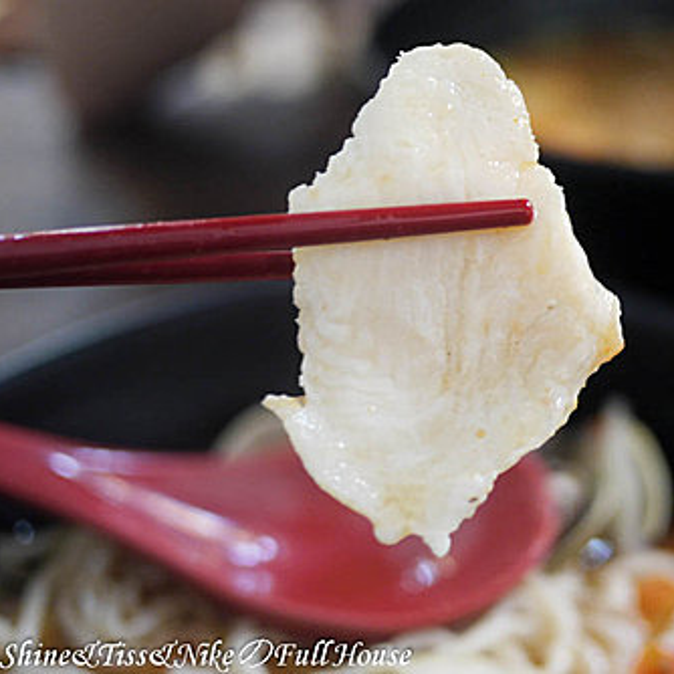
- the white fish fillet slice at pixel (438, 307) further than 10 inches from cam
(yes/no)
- no
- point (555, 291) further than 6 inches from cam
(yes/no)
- yes
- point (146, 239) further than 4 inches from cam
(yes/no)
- yes
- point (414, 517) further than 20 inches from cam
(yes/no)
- no
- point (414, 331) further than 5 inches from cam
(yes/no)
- yes
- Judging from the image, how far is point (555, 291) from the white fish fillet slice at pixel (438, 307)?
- My estimate is 1.6 centimetres.
